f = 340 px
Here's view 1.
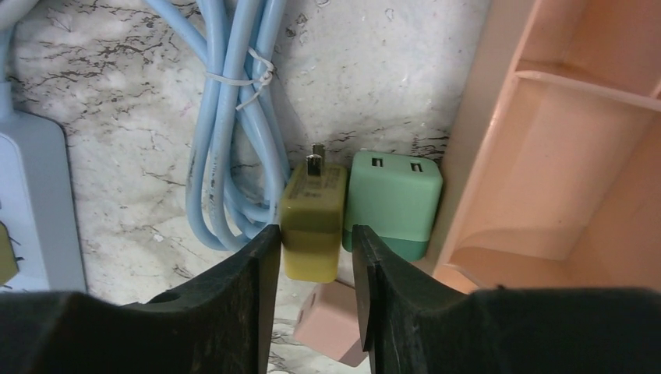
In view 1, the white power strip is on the left.
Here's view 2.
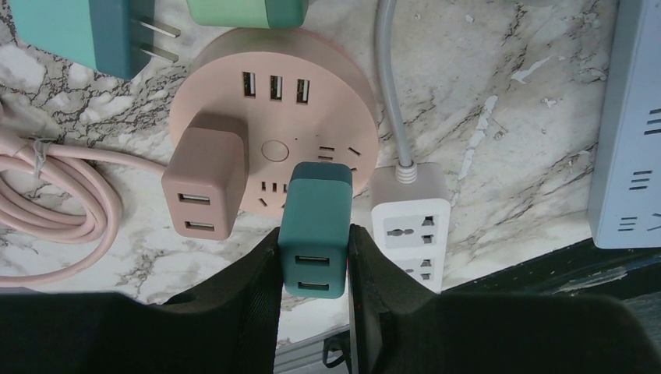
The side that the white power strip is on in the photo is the right.
